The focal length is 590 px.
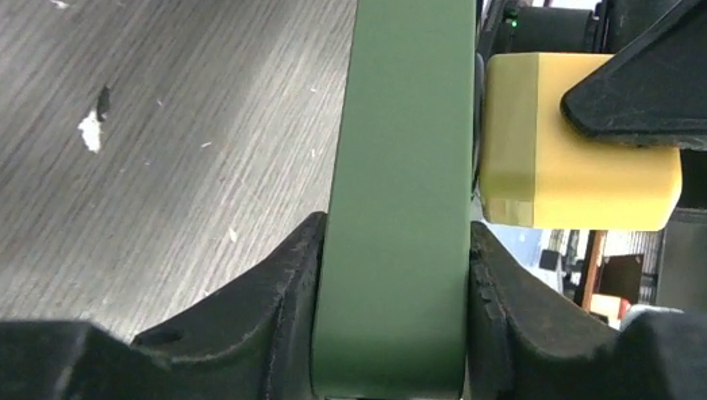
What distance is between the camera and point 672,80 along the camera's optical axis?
120 mm

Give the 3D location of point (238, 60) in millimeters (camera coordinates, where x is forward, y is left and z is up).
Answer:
(172, 33, 41)

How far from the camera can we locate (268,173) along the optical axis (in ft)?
0.646

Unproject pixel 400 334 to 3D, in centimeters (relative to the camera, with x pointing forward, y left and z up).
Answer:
(10.8, -0.9, -2.4)

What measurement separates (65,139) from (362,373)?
7.9 centimetres

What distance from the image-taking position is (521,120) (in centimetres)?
13.3

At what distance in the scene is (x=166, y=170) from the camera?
0.155 metres

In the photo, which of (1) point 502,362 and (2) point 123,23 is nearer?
(1) point 502,362

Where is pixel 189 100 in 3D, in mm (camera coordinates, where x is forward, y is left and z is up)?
(158, 43, 27)

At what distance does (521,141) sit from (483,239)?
28mm

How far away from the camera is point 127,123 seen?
0.463 feet

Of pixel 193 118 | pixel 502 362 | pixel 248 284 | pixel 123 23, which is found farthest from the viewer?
pixel 193 118

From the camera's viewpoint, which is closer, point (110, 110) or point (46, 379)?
point (46, 379)

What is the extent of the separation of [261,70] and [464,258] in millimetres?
102

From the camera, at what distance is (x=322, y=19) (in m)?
0.208

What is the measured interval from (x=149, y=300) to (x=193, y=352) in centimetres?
10.1

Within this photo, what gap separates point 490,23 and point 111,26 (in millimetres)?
305

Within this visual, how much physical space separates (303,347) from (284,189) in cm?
10.6

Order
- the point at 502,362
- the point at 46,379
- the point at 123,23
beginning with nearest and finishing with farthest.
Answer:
the point at 46,379, the point at 502,362, the point at 123,23

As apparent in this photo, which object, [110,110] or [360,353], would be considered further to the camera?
[110,110]

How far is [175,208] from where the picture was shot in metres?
0.161

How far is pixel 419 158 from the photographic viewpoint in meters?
0.118

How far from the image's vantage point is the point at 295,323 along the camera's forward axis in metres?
0.097
